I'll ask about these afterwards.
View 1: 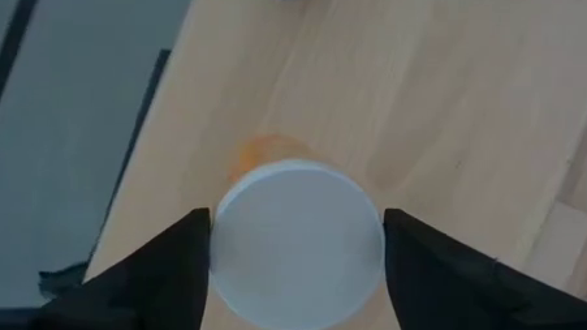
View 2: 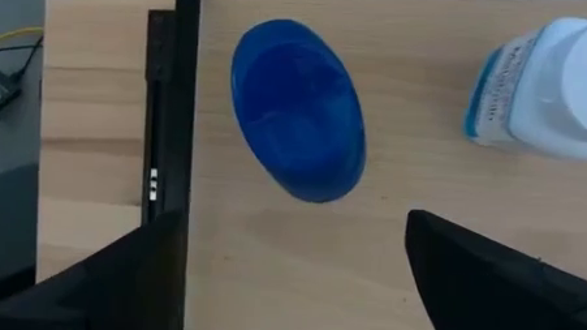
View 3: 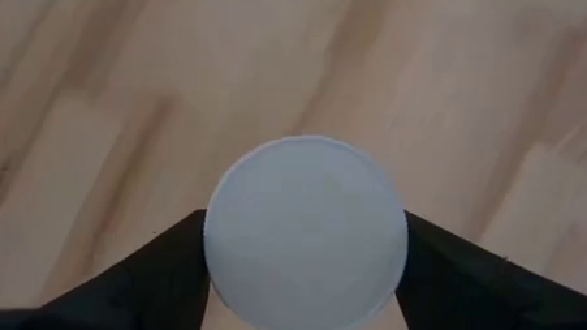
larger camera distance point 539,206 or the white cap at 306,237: point 539,206
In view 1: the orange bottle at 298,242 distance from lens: 10.3 cm
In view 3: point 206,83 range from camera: 25.0 cm
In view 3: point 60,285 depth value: 24.5 cm
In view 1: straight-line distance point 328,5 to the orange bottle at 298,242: 14.2 cm
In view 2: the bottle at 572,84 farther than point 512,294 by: 6.5 cm
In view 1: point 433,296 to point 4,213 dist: 155.0 cm
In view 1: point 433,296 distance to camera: 8.2 cm
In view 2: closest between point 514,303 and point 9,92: point 514,303
